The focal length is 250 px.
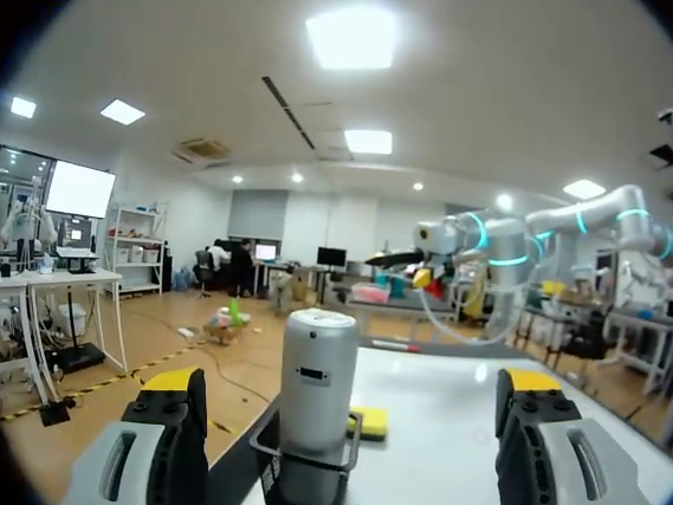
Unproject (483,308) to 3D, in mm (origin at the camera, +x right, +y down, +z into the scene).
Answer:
(2619, 984, 3867)

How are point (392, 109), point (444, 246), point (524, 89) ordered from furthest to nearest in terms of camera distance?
point (392, 109)
point (524, 89)
point (444, 246)

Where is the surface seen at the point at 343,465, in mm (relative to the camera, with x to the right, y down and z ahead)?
(2, 144, 125)

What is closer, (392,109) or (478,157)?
(392,109)

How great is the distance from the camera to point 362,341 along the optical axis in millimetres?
711

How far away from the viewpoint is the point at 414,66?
1610 mm

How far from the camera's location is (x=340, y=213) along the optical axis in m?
5.014

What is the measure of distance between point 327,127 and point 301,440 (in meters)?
3.267

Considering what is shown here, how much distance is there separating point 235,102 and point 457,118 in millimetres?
2452

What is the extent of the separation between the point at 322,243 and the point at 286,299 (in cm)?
170.6

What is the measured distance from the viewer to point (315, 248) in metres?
5.029

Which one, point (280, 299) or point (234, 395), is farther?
point (280, 299)

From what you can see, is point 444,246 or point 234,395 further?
point 234,395

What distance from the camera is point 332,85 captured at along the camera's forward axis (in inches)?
80.47

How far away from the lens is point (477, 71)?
142.9 centimetres

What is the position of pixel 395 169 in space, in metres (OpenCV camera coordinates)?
(0.938, -1.349, 3.825)

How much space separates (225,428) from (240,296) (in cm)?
402.1

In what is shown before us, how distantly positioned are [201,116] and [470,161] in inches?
147.68

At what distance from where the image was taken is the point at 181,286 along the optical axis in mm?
4413

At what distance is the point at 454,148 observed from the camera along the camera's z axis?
2892 mm

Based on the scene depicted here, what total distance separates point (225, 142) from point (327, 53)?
2490 mm

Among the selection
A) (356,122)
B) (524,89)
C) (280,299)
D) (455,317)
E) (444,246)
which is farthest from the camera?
(455,317)

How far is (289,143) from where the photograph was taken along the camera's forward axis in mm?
3447
